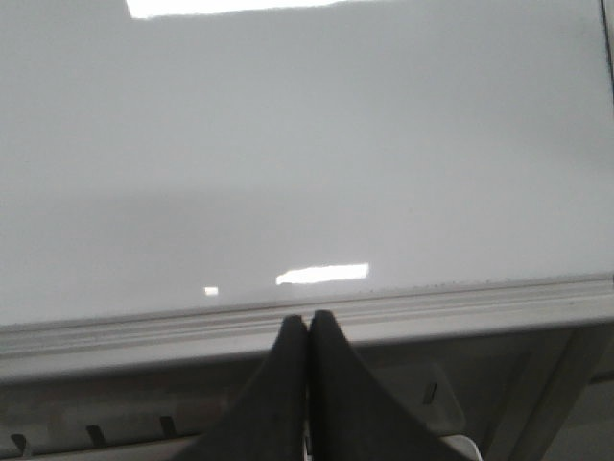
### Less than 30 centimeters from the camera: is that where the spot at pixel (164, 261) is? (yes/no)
Yes

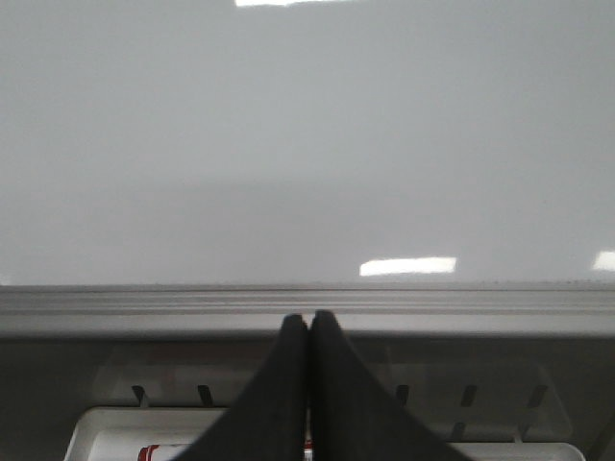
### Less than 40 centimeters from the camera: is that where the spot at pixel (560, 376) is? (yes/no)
Yes

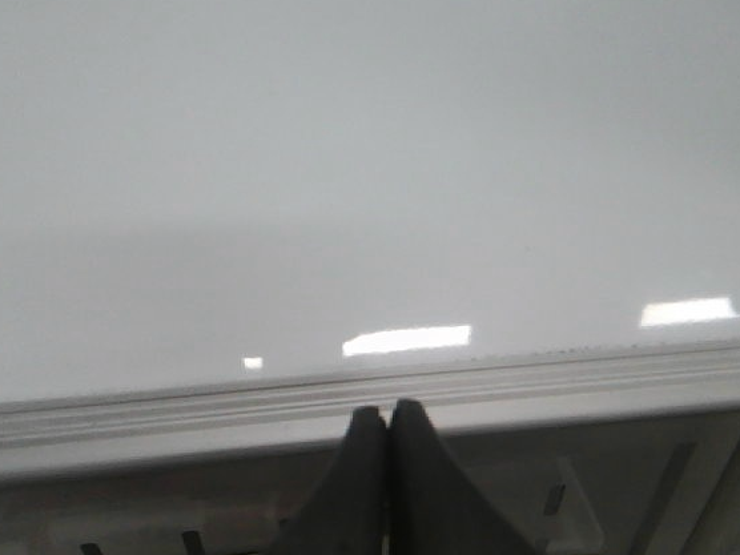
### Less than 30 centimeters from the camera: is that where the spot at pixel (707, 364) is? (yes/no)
Yes

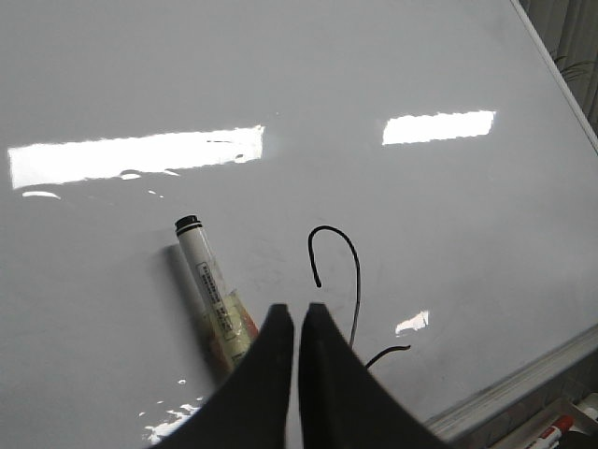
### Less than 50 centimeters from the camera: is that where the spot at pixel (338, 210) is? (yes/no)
Yes

